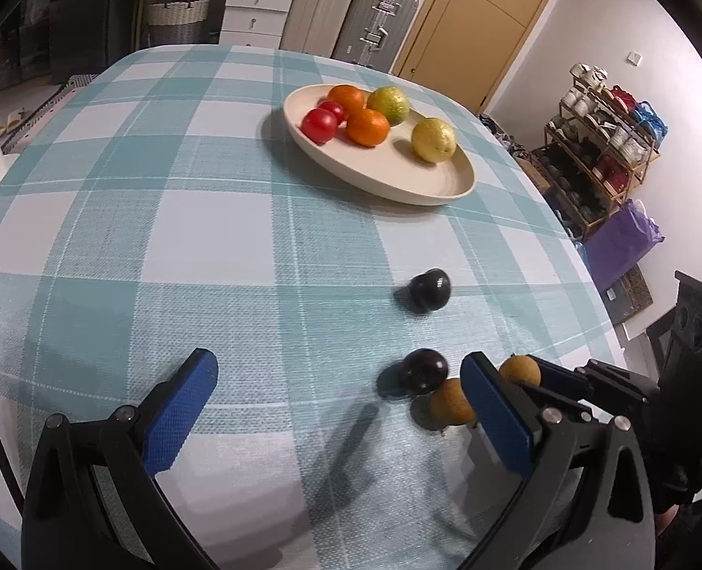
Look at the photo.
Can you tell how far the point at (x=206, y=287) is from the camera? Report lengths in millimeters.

It's roughly 153 millimeters from the lens.

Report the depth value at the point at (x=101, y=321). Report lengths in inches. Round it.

5 inches, roughly.

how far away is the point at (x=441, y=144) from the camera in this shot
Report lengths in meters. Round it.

I'd say 0.28 meters.

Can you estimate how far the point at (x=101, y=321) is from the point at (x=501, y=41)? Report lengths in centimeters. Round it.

About 302 centimeters apart.

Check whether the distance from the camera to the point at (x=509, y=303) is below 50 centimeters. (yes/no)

Yes.

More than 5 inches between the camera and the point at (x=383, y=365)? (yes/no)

Yes.

